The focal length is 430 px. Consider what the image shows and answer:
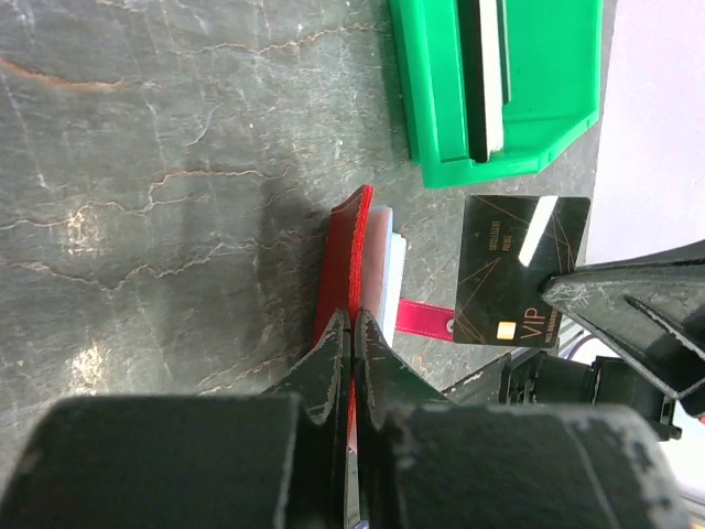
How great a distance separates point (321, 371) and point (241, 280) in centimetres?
11.1

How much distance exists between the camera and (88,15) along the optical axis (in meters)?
0.135

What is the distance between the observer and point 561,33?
324mm

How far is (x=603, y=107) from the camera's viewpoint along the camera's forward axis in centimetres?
71.9

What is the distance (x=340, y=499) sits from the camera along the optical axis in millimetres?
67

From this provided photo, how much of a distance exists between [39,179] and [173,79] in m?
0.058

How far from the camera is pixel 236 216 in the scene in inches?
7.35

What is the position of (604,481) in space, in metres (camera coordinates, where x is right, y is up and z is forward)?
(0.017, -0.015, 0.030)

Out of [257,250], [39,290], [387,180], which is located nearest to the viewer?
[39,290]

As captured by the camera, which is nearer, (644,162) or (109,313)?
(109,313)

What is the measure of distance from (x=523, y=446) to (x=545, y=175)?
21.09 inches

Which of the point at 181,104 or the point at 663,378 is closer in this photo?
the point at 181,104

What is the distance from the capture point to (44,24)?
0.127m

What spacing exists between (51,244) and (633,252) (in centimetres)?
80.0

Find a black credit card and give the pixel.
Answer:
(518, 270)

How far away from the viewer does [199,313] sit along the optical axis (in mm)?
179

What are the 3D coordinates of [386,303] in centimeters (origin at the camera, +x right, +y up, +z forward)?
(1.0, -1.4, 16.1)

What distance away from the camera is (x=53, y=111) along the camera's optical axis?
0.430ft
